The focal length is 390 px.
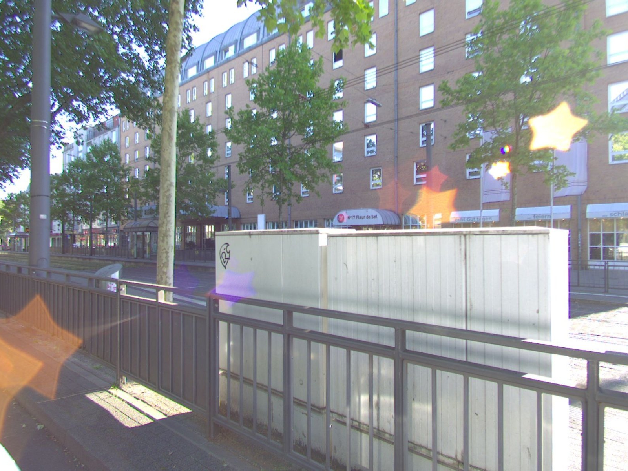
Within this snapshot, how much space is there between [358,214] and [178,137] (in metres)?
26.5

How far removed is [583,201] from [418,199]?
33.0 feet

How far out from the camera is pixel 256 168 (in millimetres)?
20813

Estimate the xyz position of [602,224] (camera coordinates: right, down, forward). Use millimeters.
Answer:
(16479, -624, 23766)

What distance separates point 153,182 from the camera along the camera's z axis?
26966 millimetres

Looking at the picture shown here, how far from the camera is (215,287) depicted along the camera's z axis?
46.3 ft

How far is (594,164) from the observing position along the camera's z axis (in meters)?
23.9

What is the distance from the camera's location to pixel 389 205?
31.9 meters

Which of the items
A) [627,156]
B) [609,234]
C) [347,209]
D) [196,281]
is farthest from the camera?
[347,209]

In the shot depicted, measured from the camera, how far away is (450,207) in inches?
1135

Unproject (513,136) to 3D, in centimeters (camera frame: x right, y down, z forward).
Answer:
(657, -321, 1351)

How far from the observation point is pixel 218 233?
9.93ft

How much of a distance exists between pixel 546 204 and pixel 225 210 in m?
20.0

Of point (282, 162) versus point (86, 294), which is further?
point (282, 162)

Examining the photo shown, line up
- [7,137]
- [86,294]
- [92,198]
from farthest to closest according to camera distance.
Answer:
[92,198] → [7,137] → [86,294]

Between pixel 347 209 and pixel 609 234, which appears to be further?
pixel 347 209

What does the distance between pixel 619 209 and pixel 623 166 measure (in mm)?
2344

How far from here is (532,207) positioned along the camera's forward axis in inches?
1008

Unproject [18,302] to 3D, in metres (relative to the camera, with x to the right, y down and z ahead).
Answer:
(-4.57, 1.01, 5.73)

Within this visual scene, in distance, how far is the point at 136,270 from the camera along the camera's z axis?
23.8m

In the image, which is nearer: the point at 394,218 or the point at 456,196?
the point at 456,196

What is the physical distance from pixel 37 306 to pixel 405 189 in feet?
93.1

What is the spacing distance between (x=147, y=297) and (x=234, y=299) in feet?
8.10
